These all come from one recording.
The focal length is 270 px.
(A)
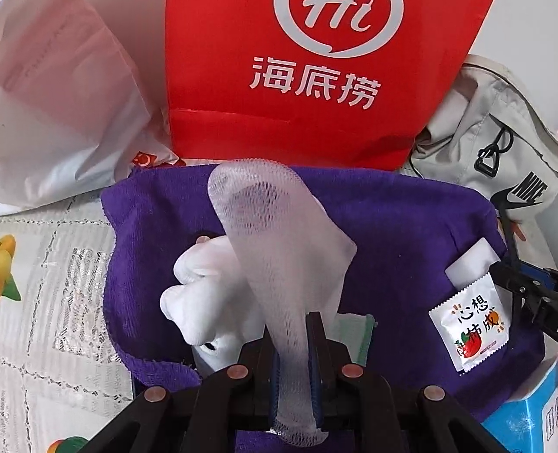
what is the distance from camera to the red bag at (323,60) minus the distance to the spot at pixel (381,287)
-1.0 inches
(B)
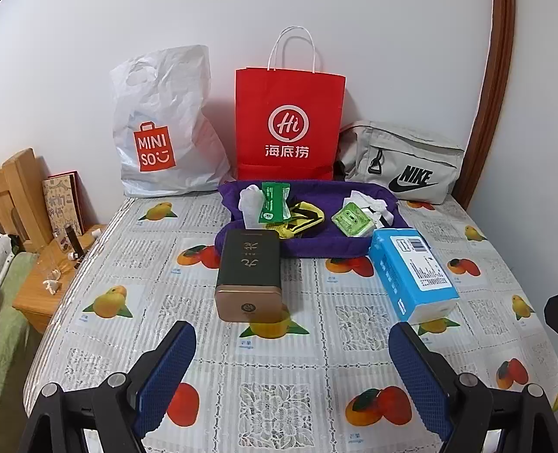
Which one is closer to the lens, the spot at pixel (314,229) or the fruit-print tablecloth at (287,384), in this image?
the fruit-print tablecloth at (287,384)
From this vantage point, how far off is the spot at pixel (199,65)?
16.6 inches
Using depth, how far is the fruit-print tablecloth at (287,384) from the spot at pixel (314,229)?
11.7 inches
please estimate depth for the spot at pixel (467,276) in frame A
7.1 inches
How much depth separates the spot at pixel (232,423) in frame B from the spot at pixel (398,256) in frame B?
5.7 inches
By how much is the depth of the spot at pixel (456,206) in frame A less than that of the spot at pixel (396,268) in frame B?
4.3 inches
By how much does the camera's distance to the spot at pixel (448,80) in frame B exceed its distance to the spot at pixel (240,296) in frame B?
10.9 inches
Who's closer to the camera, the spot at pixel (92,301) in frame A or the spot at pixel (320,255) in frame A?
the spot at pixel (320,255) in frame A
